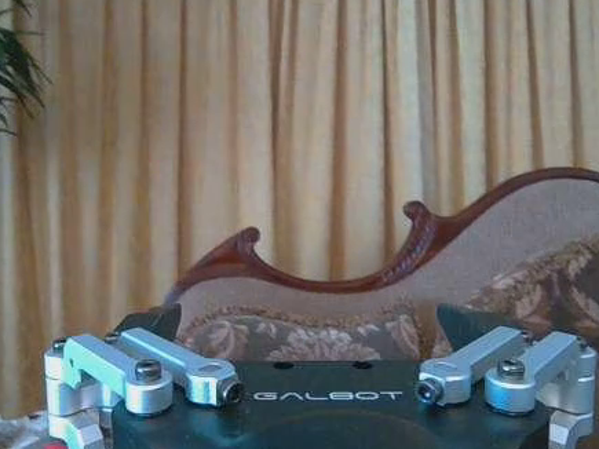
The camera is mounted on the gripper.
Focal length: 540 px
<question>I need the actual distance from pixel (273,244) to pixel (146,238), not the on-screen one.
A: 3.4 feet B: 0.5 feet C: 1.8 feet D: 0.9 feet</question>
<answer>C</answer>
<question>Say the depth of pixel (273,244).
A: 7.6 feet B: 3.7 feet</question>
<answer>A</answer>
<question>Quick check: how far is pixel (237,3) from pixel (94,272)?
A: 2.6 feet B: 1.0 feet C: 1.6 feet D: 4.3 feet</question>
<answer>D</answer>
<question>depth from camera for pixel (146,238)
A: 7.6 feet B: 13.7 feet</question>
<answer>A</answer>
